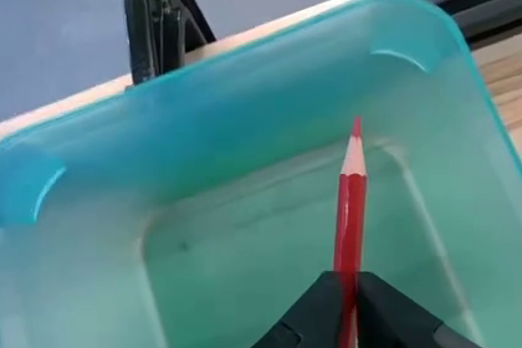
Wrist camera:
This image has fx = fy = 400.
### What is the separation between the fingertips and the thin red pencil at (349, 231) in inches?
0.8 inches

